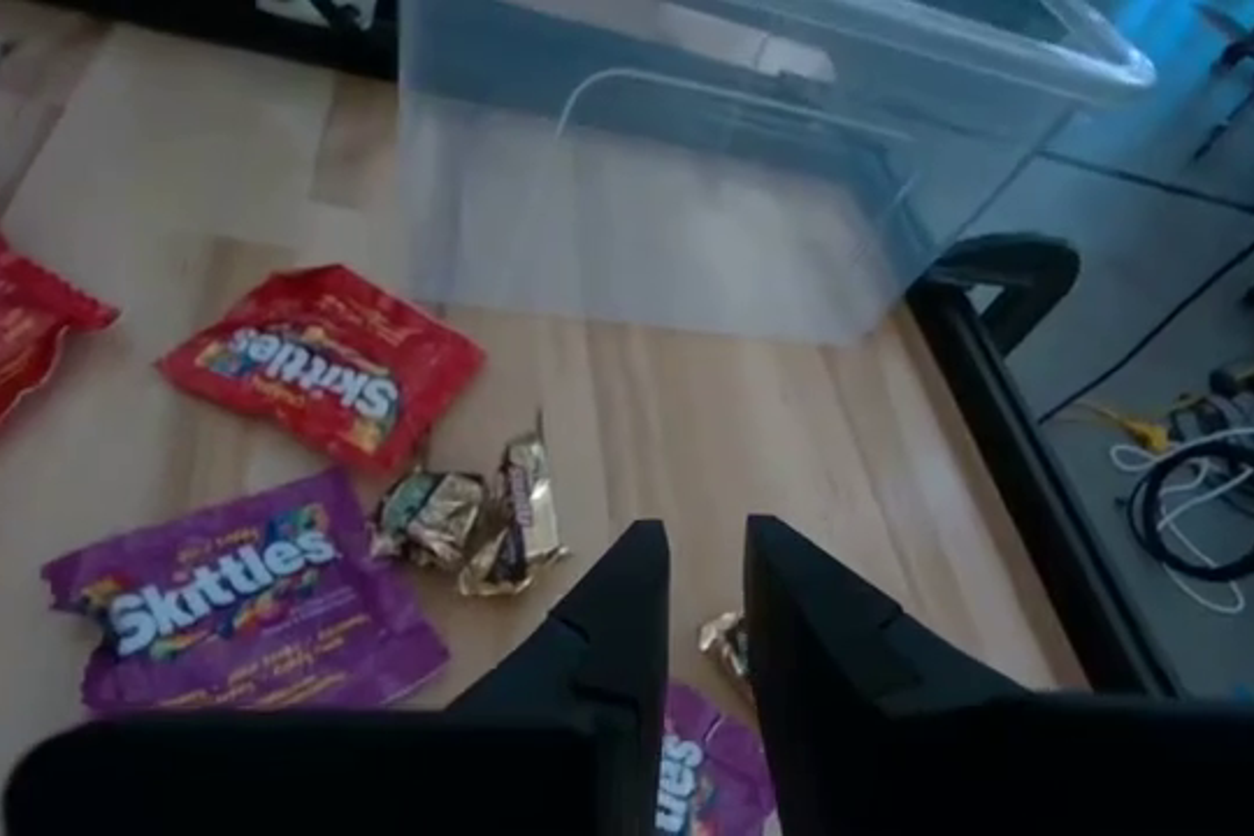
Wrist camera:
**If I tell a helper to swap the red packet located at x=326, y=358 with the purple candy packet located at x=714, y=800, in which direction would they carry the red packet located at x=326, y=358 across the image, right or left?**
Right.

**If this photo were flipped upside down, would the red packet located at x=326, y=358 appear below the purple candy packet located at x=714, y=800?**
Yes.

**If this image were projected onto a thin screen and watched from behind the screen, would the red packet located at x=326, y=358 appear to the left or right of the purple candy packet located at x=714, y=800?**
Right.

